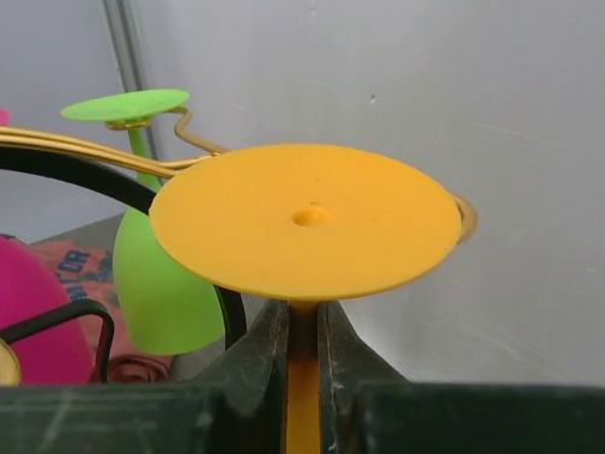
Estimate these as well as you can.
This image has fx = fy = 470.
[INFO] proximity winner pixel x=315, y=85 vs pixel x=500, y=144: Pixel x=500, y=144.
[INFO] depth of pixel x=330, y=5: 355 mm.
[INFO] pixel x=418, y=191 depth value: 122 mm.
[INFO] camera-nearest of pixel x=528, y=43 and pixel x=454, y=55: Pixel x=528, y=43.
